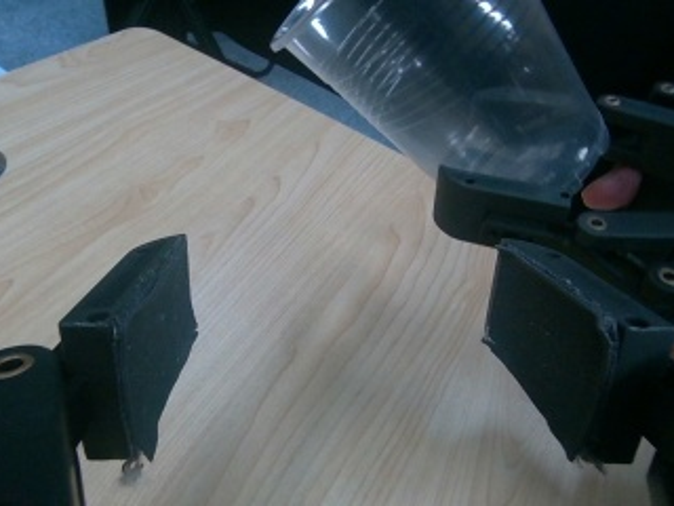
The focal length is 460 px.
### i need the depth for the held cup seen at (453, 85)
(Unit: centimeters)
13.2 centimeters

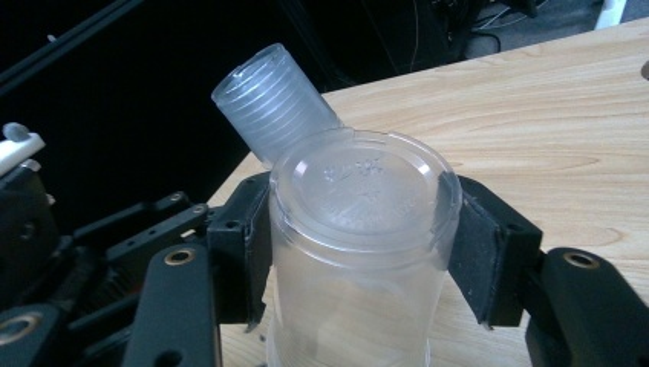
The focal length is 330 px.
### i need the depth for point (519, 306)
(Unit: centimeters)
7.6 centimeters

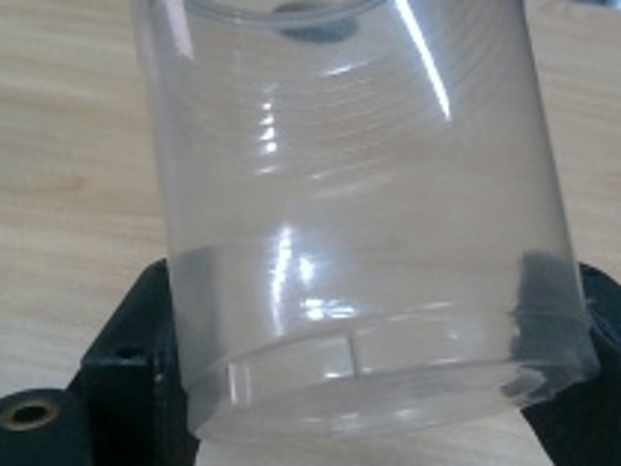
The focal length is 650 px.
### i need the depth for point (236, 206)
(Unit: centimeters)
7.5 centimeters

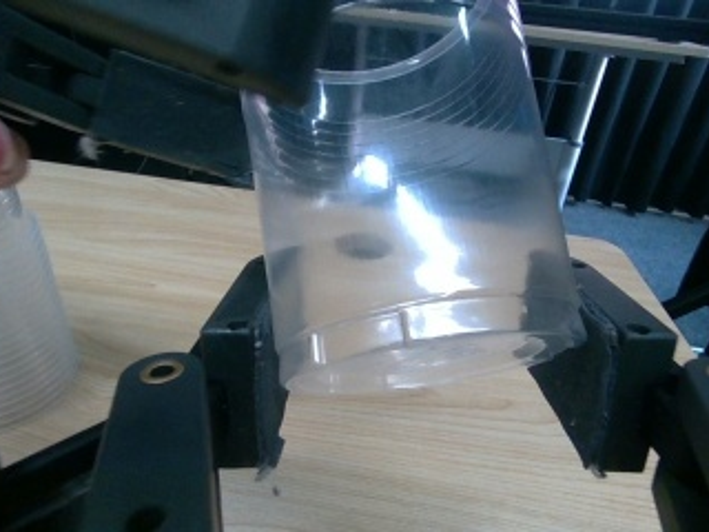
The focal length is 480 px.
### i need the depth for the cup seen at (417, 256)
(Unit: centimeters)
7.0 centimeters

